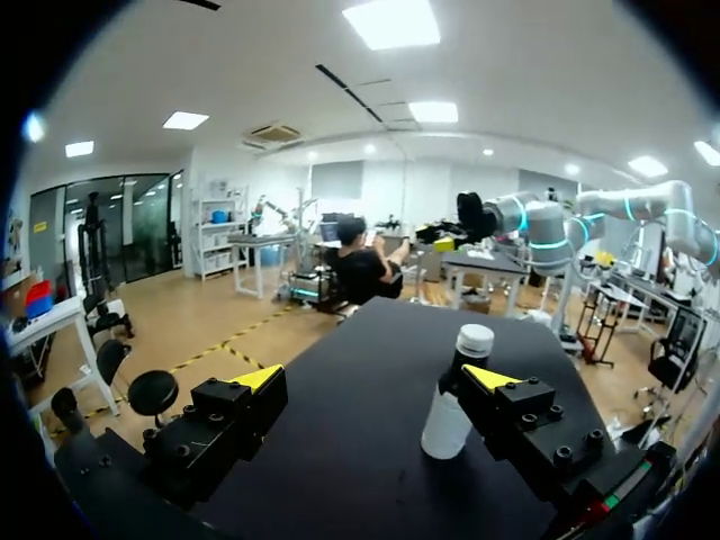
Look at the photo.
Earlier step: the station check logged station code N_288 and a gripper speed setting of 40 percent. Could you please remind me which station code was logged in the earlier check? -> The station code logged in the earlier check was N_288.
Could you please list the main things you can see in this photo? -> I can see a bottle on a dark table, black gripper jaws with yellow tips, a seated person, a white robot arm, shelves, desks, chairs and ceiling lights.
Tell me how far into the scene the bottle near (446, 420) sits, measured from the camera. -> Roughly 0.24 meters.
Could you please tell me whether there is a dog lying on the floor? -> No, there isn't.
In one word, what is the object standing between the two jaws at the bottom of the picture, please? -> Bottle
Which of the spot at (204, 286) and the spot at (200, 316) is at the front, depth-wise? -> The spot at (200, 316).
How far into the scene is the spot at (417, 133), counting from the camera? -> Roughly 2.80 meters.
